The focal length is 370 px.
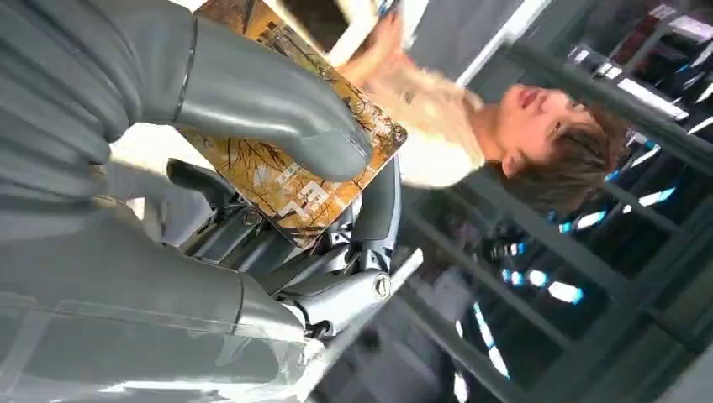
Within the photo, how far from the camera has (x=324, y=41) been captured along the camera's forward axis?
62.4 cm

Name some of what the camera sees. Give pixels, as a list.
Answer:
- card [291, 172]

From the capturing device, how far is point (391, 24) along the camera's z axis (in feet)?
2.484

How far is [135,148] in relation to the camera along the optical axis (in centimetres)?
47.0
